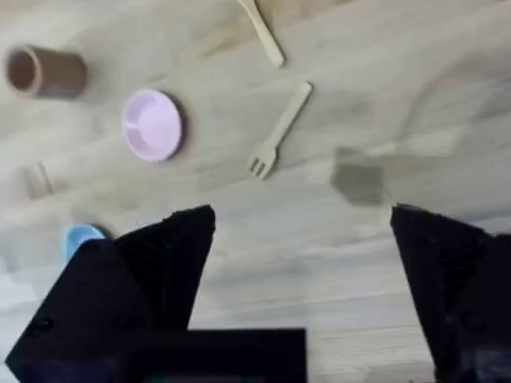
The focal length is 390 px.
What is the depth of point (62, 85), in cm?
44.8
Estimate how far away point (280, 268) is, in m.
0.429
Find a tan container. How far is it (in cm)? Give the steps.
Position in the image: (46, 72)
Endpoints: (42, 98), (50, 51)
Size in the image = sqrt((50 - 42)^2 + (98 - 51)^2) = 48 px
True size ≈ 5.4 cm
Distance = focal length * true size / size in the image = 390 * 5.4 / 48 = 43.9 cm
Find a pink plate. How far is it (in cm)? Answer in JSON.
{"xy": [151, 126], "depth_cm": 44.7}
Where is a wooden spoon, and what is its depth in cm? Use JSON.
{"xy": [263, 31], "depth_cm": 38.8}
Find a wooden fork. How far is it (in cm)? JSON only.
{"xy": [280, 130], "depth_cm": 40.1}
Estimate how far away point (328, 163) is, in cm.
39.3
